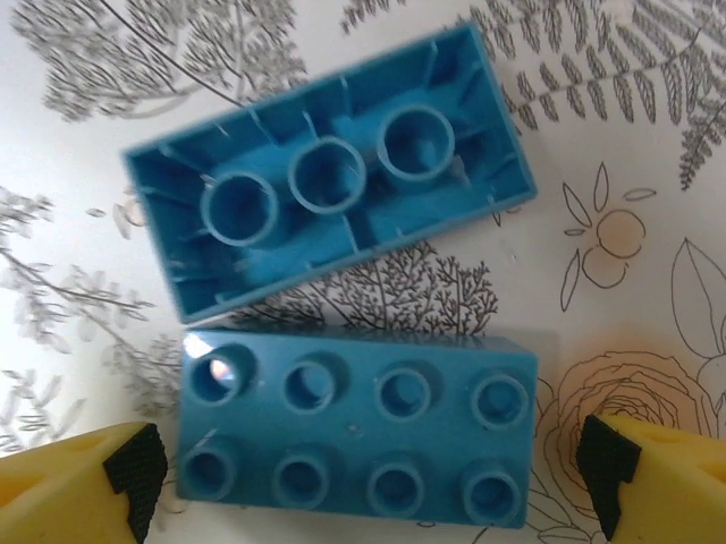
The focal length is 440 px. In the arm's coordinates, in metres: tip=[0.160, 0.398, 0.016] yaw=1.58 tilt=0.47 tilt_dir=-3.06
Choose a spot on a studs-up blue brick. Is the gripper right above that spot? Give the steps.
Studs-up blue brick: pixel (357, 424)
Where the gripper would land: (371, 440)
Error right in the image ≈ -0.002 m
Error up in the image ≈ 0.007 m
Image right, in the arm's axes = (cos(yaw), sin(yaw)) = (cos(1.58), sin(1.58)) = (-0.009, 1.000)
Image up, in the arm's axes = (-sin(yaw), cos(yaw)) = (-1.000, -0.009)
Move = error right × image right + error up × image up = -0.002 × (-0.009, 1.000) + 0.007 × (-1.000, -0.009) = (-0.007, -0.002) m
Goal = tip + move = (0.160, 0.398) + (-0.007, -0.002) = (0.153, 0.396) m
Length of the move = √((-0.007)² + (-0.002)²) = 0.007 m
Lined up (within 0.02 m)? 0.007 < 0.02, so yes
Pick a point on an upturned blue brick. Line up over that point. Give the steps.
Upturned blue brick: pixel (328, 193)
Where the gripper would land: (371, 440)
Error right in the image ≈ -0.008 m
Error up in the image ≈ 0.051 m
Image right, in the arm's axes = (cos(yaw), sin(yaw)) = (cos(1.58), sin(1.58)) = (-0.009, 1.000)
Image up, in the arm's axes = (-sin(yaw), cos(yaw)) = (-1.000, -0.009)
Move = error right × image right + error up × image up = -0.008 × (-0.009, 1.000) + 0.051 × (-1.000, -0.009) = (-0.051, -0.008) m
Goal = tip + move = (0.160, 0.398) + (-0.051, -0.008) = (0.109, 0.390) m
Length of the move = √((-0.051)² + (-0.008)²) = 0.052 m
Lined up already (within 0.02 m)? 0.052 ≥ 0.02, so no
